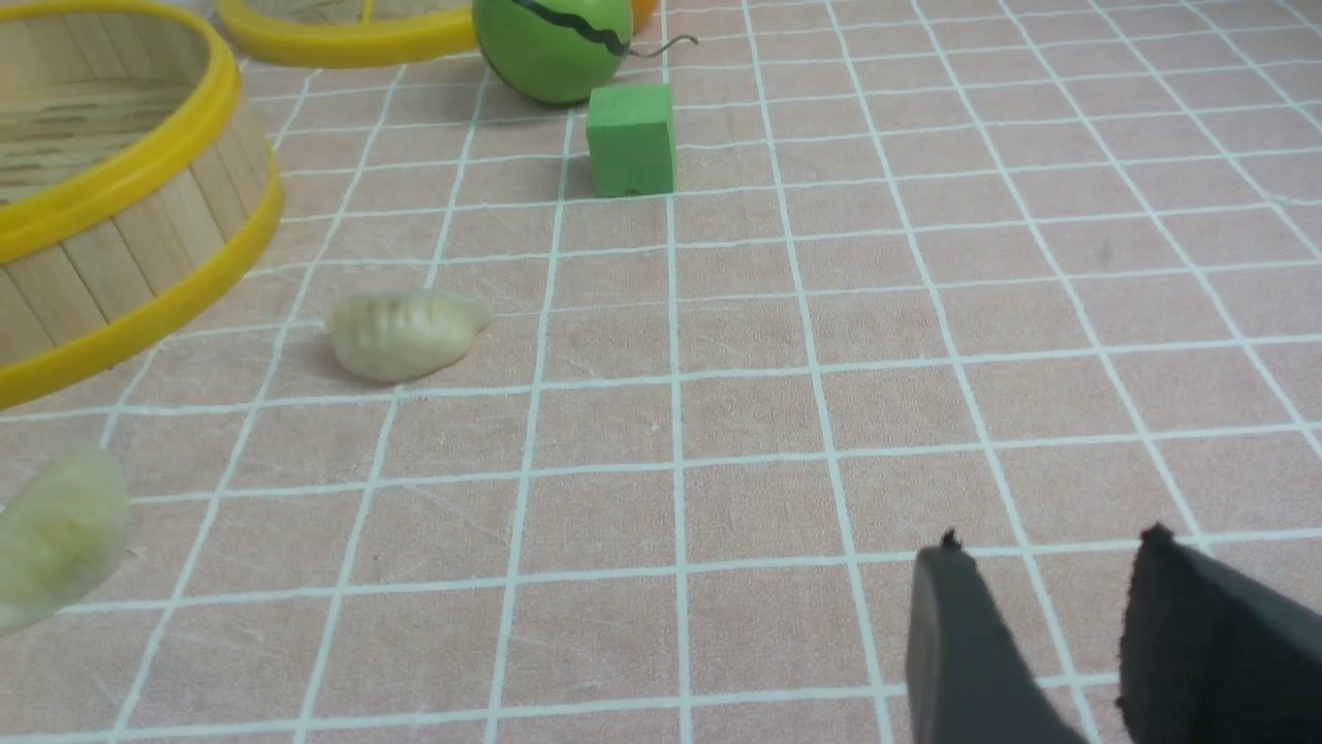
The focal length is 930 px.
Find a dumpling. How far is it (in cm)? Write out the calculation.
Location: (403, 332)
Edge pixels: (330, 343), (487, 329)
Size in pixels = √((487 - 330)² + (343 - 329)²) = 158 px
Actual size ≈ 5.4 cm
Distance = focal length × actual size / size in pixels = 930 × 5.4 / 158 = 31.8 cm
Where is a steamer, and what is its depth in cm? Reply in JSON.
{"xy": [135, 239], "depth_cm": 33.4}
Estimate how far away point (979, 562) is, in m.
0.262
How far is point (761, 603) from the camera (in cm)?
25.6
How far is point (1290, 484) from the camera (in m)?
0.275
